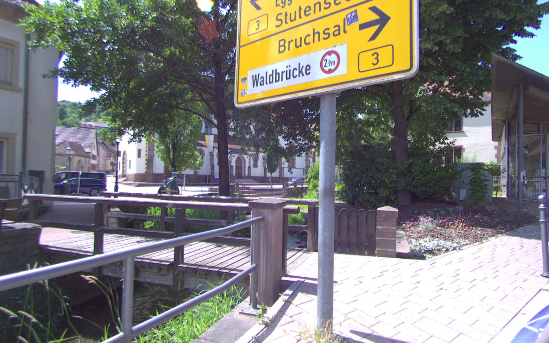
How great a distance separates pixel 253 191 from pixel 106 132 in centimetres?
3116

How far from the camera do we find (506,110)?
14631mm

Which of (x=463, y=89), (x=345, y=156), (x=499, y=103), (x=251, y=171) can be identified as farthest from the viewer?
(x=251, y=171)

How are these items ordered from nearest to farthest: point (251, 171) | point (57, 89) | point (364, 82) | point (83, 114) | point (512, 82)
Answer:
point (364, 82) → point (83, 114) → point (512, 82) → point (57, 89) → point (251, 171)

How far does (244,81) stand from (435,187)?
10.6 metres

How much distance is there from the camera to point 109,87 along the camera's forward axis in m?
9.20

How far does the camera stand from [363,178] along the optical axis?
530 inches

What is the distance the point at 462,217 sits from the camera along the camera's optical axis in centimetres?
887

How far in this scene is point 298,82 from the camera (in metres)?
2.72

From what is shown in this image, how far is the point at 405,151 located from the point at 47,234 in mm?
11601

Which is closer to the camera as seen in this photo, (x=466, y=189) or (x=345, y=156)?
(x=466, y=189)

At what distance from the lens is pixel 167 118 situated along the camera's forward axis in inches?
453

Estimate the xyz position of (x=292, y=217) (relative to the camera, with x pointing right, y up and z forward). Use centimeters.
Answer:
(99, -241, 1710)

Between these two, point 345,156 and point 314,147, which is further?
point 345,156

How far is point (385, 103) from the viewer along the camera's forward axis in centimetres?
1663

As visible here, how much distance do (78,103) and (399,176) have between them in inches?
435

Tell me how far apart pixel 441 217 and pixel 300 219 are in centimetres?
976

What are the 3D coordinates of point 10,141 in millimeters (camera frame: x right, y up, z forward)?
(-8594, 924, 10437)

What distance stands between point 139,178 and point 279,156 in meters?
40.1

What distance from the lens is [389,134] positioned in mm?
13578

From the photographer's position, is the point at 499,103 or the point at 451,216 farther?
the point at 499,103

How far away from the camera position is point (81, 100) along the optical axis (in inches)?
337

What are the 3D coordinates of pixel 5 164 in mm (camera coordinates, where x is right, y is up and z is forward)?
(-8785, 213, 10499)
